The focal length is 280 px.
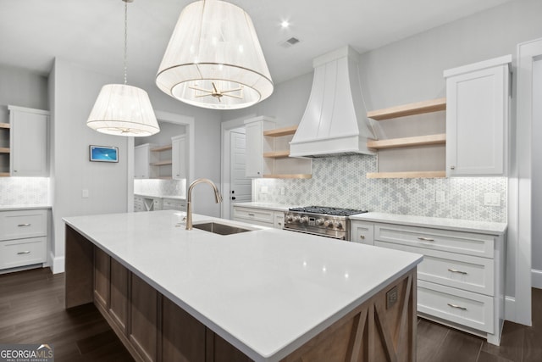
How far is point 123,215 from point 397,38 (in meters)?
3.55

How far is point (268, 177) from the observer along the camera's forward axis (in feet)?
14.6

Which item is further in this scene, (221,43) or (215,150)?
(215,150)

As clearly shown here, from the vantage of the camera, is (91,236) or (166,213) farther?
(166,213)

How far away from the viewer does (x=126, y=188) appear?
4.41 m

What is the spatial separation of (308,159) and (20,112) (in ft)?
13.3

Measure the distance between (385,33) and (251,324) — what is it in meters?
3.41

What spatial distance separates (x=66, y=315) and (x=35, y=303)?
1.81ft

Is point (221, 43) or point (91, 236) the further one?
point (91, 236)

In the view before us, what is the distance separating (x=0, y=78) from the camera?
3.91 metres

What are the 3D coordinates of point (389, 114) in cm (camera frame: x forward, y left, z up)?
(311, -130, 74)

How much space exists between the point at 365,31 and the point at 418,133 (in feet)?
4.16

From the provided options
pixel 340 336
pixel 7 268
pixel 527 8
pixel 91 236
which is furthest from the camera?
pixel 7 268

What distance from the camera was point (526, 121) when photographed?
2.46 meters

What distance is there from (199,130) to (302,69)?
2271 mm

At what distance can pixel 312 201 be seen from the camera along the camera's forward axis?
13.7 ft

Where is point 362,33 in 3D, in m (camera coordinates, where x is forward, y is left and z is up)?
(3.15, -1.03, 1.65)

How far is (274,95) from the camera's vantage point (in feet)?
15.6

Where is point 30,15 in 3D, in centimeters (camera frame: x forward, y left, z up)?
(279, 238, 163)

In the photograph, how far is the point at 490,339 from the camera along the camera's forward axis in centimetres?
220

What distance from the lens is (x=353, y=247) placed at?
1600mm

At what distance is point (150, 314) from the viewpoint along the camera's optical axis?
1646 mm

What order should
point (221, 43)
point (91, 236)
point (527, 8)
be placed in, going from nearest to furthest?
point (221, 43) < point (91, 236) < point (527, 8)
